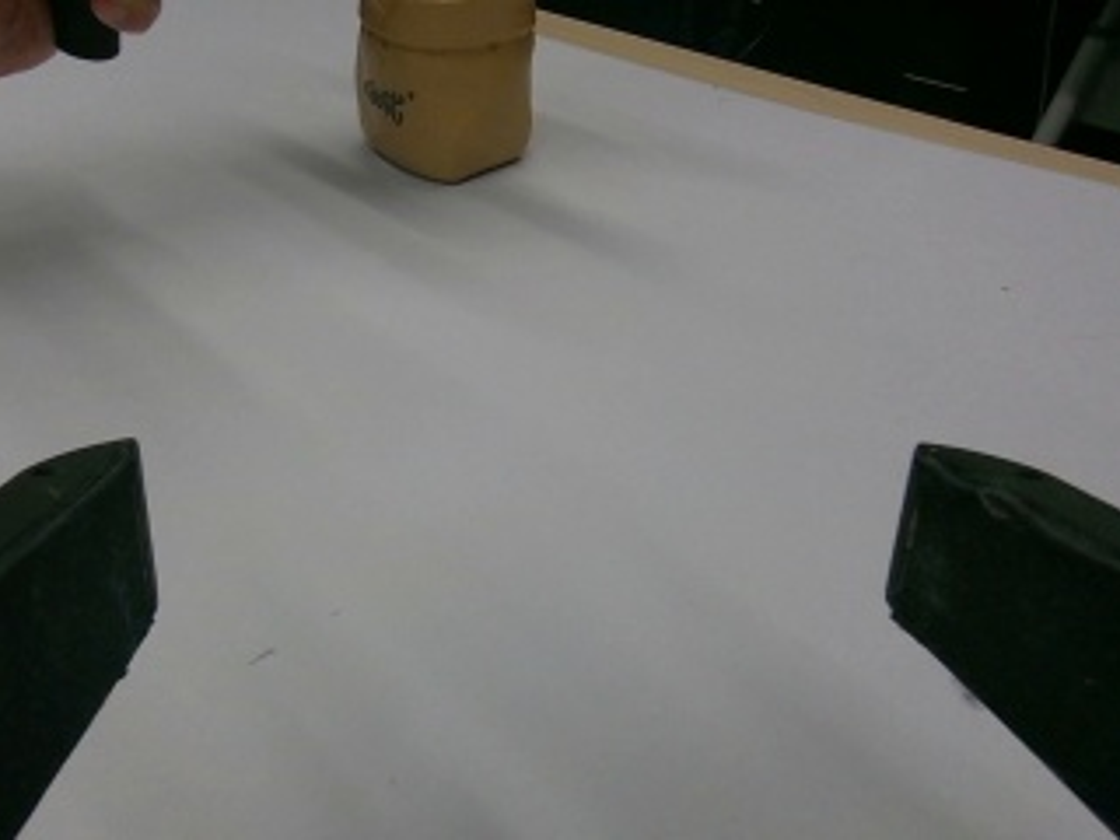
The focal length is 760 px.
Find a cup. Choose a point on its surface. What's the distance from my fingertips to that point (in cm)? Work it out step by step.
Where the fingertips would meet: pixel (514, 463), depth ≈ 11.2 cm
Cup: pixel (446, 82), depth ≈ 31.1 cm
Ahead = object depth − fingertip depth = 31.1 − 11.2 = 19.9 cm
Right of the fingertips ≈ -1.2 cm
Down from the fingertips ≈ -14.4 cm
Distance = √(ahead² + right² + down²) = √(19.9² + (-1.2)² + (-14.4)²) = 24.6 cm
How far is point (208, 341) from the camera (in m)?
0.261
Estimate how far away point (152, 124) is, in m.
0.403
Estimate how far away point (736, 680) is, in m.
0.165
